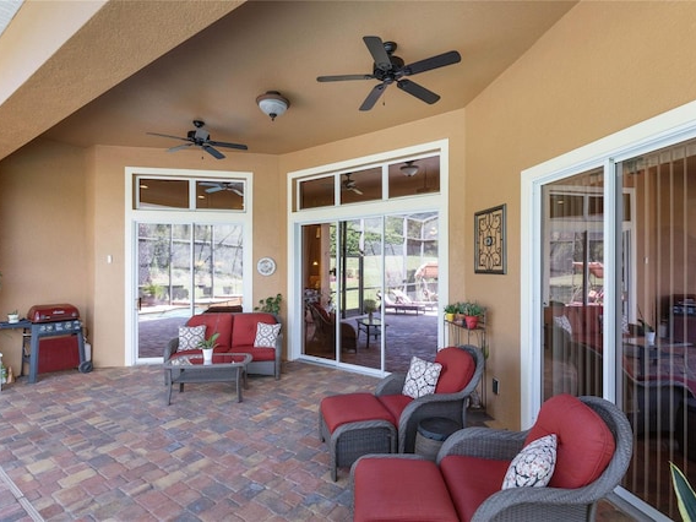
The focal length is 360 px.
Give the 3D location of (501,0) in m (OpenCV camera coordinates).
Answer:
(1.11, -1.88, 2.58)

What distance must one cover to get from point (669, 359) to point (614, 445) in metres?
0.93

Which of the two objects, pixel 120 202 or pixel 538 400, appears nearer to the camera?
pixel 538 400

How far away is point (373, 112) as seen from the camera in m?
4.60

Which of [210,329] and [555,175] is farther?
[210,329]

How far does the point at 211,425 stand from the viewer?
12.2 ft

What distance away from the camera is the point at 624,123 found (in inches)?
89.9

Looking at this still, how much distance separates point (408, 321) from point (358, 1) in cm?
384

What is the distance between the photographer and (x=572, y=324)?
295 cm

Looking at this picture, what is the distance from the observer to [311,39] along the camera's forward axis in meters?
3.08

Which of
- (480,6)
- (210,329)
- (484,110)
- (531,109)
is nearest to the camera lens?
(480,6)

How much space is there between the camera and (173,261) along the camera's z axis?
629cm

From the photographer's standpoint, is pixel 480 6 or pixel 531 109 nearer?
pixel 480 6

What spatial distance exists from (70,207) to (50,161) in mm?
750

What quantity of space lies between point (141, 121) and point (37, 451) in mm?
3944

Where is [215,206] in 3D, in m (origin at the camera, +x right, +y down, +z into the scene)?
(-2.32, -0.95, 6.36)

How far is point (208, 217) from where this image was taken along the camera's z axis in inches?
247

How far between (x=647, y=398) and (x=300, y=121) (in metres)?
4.63

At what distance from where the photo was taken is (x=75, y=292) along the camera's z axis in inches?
238

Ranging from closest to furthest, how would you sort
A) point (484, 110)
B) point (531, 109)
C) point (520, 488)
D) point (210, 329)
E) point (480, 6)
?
point (520, 488) → point (480, 6) → point (531, 109) → point (484, 110) → point (210, 329)

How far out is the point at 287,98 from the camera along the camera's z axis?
13.8 feet

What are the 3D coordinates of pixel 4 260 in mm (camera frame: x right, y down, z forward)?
(-5047, -9, 5409)

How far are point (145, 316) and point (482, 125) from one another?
5952 millimetres
